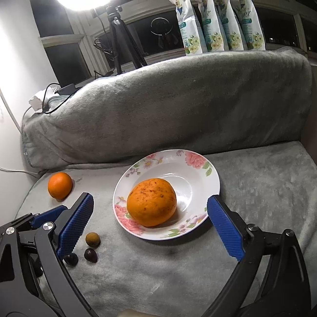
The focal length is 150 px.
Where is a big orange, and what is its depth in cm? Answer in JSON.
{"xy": [151, 202], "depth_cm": 18.6}
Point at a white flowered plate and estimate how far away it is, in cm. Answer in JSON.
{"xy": [197, 170], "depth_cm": 25.0}
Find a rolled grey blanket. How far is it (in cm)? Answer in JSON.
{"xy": [173, 107], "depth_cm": 24.9}
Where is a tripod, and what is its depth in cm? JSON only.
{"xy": [121, 37], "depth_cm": 27.7}
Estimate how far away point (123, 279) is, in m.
0.153
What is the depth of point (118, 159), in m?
0.366
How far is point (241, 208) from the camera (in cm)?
18.3
